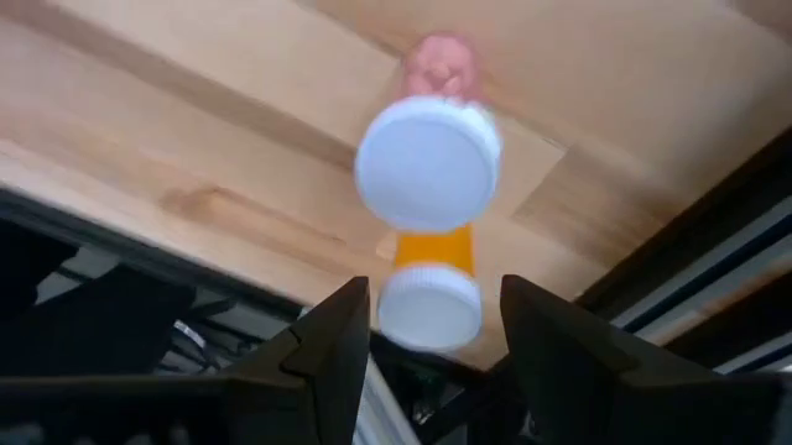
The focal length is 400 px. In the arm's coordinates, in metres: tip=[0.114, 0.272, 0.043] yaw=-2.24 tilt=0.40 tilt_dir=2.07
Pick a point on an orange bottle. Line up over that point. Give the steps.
Orange bottle: pixel (432, 283)
Where the gripper would land: (442, 290)
Error right in the picture: about -0.002 m
Error up in the picture: about 0.016 m
Picture right, in the arm's axes = (cos(yaw), sin(yaw)) = (cos(-2.24), sin(-2.24)) = (-0.620, -0.784)
Picture up, in the arm's axes = (-sin(yaw), cos(yaw)) = (0.784, -0.620)
Move = error right * picture right + error up * picture up = -0.002 * (-0.620, -0.784) + 0.016 * (0.784, -0.620) = (0.014, -0.008) m
Goal = tip + move = (0.114, 0.272) + (0.014, -0.008) = (0.128, 0.264) m
Distance to move = sqrt(0.014^2 + (-0.008)^2) = 0.016 m
Lined up before the move (within 0.02 m)? 0.016 < 0.02, so yes
